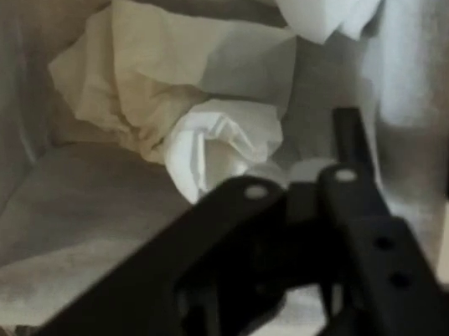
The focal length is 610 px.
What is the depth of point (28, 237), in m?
0.182
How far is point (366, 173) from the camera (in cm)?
12.9
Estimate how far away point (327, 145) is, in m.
0.207
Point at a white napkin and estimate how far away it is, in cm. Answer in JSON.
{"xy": [172, 78], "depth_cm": 19.8}
